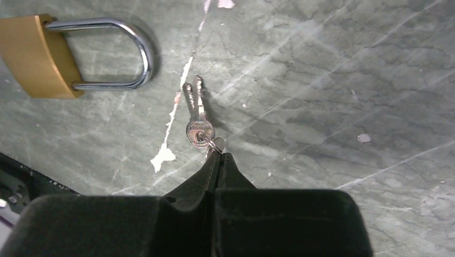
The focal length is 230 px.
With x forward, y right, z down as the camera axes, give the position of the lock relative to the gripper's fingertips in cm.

0.6, -12.5, -6.7

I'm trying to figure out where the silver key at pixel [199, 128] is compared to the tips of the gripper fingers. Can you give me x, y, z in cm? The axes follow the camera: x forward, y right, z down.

0.3, -1.5, -1.8

